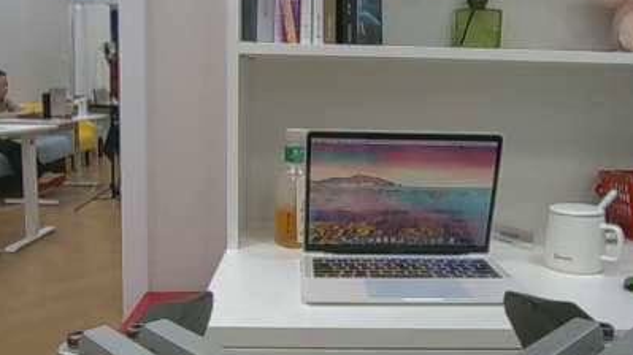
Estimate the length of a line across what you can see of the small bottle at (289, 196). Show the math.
Physical size ~ 20.2 cm
Opposite edges: (288, 246), (292, 129)
Size in the image = sqrt((292 - 288)**2 + (246 - 129)**2) = 117 px
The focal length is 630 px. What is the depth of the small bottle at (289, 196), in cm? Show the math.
Distance = focal length * physical size / size in the image = 630 * 20.2 / 117 = 108.8 cm
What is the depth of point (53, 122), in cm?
451.8
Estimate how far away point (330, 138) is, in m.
0.926
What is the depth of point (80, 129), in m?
5.710
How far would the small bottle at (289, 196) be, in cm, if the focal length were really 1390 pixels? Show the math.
Distance = focal length * physical size / size in the image = 1390 * 20.2 / 117 = 240.0 cm
